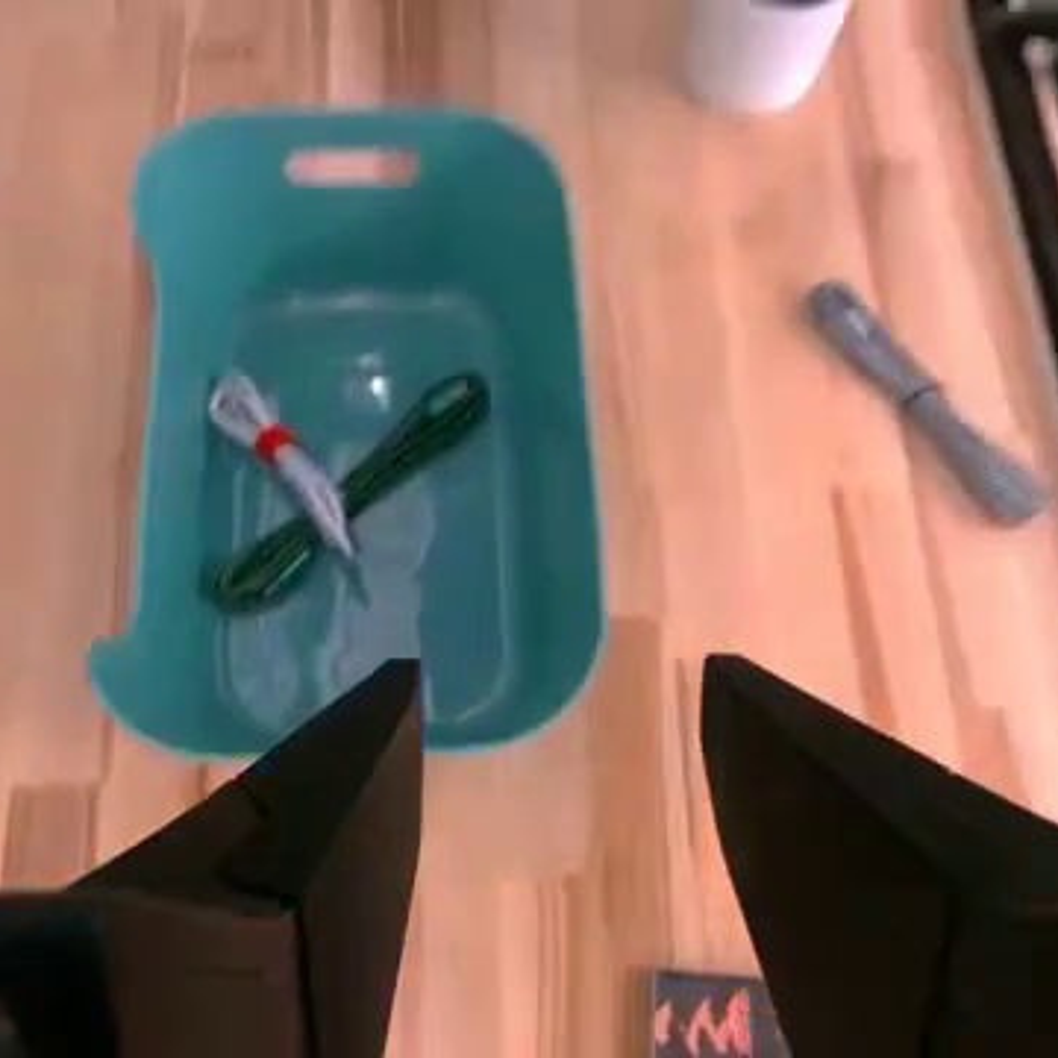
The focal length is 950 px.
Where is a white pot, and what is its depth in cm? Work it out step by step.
Position in the image: (756, 48)
Edges: (686, 55), (827, 55)
Size in the image = 827 − 686 = 141 px
True size ≈ 7.9 cm
Distance = focal length × true size ÷ size in the image = 950 × 7.9 ÷ 141 = 53.2 cm
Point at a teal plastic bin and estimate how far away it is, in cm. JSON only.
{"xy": [354, 233], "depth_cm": 47.3}
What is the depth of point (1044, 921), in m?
0.05
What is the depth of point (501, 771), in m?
0.45
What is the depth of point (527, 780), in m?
0.45
